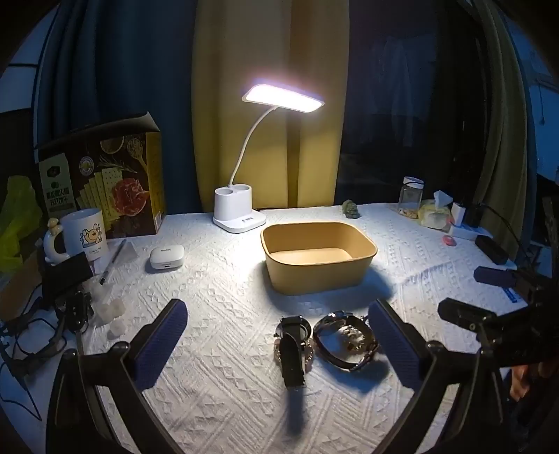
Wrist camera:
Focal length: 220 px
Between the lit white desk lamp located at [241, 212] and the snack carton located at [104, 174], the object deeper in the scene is the lit white desk lamp.
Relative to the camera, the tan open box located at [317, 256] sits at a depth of 14.1 inches.
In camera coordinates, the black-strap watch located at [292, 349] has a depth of 5.9 inches.
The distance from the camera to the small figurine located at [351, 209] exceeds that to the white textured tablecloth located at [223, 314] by 10.6 inches.
